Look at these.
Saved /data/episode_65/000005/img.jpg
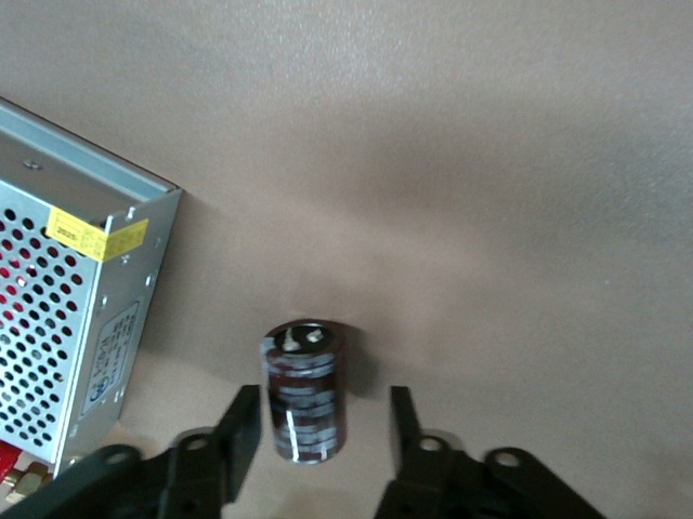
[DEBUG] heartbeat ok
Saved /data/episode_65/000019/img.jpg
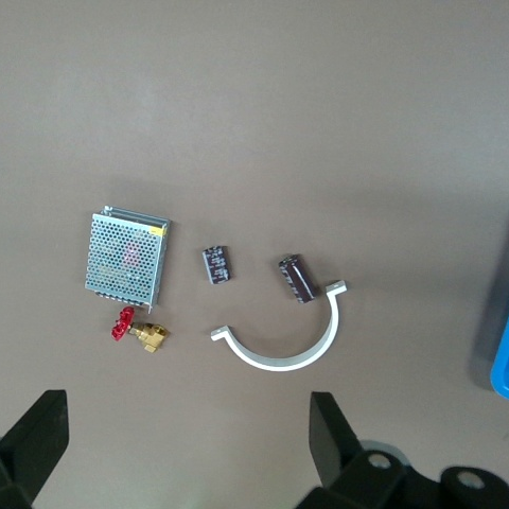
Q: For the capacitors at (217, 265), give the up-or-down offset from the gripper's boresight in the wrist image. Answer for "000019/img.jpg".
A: Up by 0.019m.
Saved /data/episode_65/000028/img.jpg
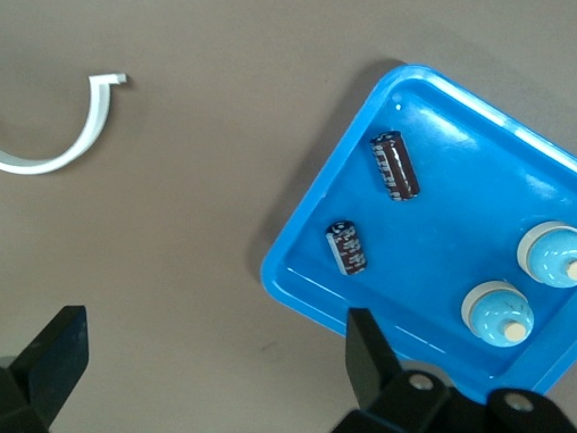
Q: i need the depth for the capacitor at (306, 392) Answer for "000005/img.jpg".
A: 0.143m.
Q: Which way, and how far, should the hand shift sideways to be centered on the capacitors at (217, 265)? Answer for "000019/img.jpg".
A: Right by 0.014m.
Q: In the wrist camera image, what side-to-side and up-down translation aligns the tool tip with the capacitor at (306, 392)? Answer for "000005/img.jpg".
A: Left by 0.005m and up by 0.020m.
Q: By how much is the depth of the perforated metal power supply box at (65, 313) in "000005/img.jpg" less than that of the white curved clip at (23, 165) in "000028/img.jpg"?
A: 0.299m.
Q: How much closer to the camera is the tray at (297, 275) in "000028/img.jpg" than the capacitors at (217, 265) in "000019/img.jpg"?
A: 0.095m.
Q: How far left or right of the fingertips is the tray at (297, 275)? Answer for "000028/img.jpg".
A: Right by 0.065m.
